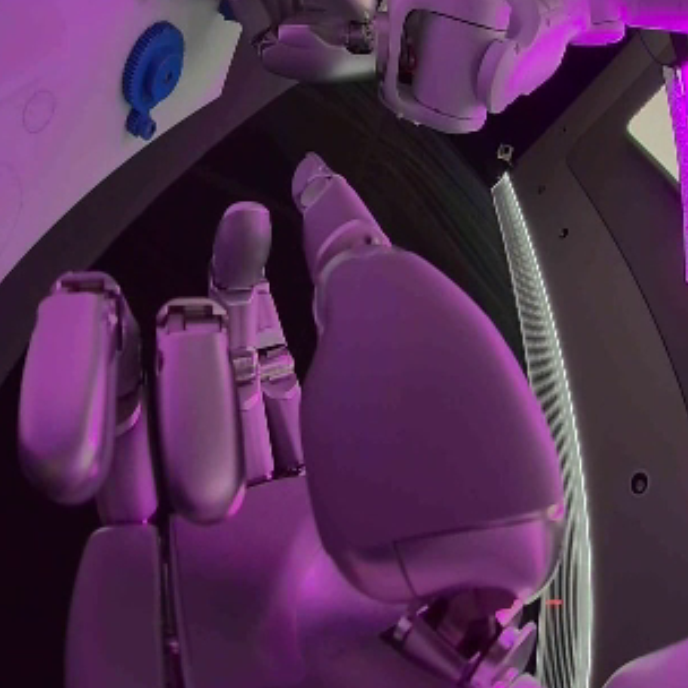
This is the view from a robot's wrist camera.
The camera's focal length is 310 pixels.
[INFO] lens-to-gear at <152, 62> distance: 0.15 metres.
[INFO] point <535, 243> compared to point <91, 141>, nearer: Point <91, 141>.
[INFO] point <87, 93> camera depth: 0.12 metres.
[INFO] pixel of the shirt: Not found.
